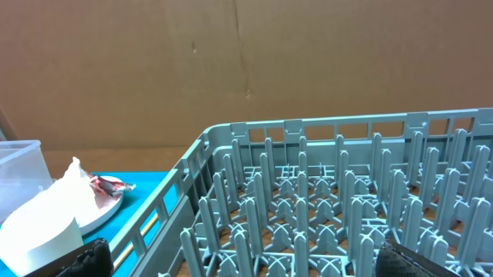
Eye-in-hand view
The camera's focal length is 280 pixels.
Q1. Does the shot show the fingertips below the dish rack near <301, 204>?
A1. yes

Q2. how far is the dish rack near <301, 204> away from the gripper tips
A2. 19.3 centimetres

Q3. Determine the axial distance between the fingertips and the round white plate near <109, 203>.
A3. 30.2 centimetres

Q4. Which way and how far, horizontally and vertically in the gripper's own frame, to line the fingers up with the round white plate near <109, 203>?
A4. left 21.9 centimetres, down 19.2 centimetres

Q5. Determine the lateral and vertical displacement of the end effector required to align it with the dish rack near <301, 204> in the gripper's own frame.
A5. right 5.7 centimetres, down 9.1 centimetres

